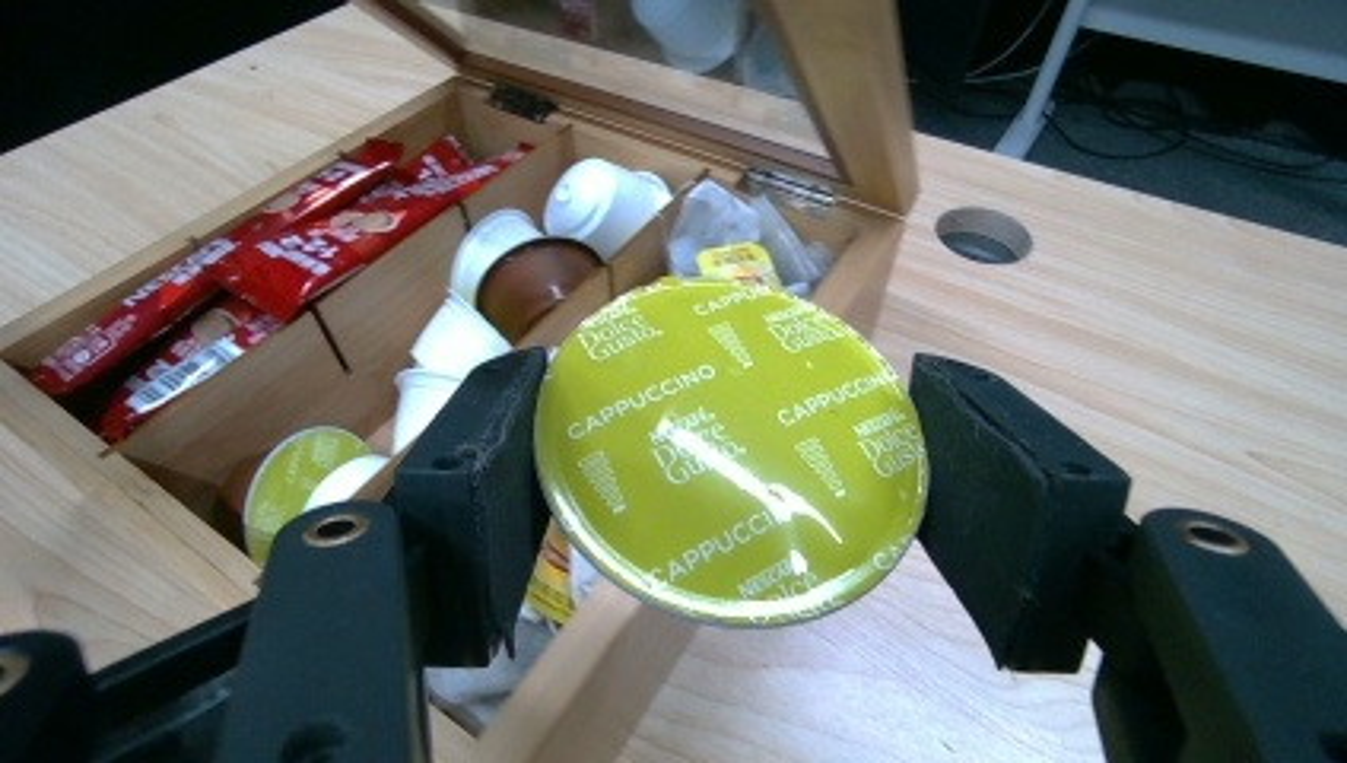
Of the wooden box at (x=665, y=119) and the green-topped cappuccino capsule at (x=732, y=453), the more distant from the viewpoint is the wooden box.
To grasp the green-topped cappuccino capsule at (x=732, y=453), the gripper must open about 2 in.
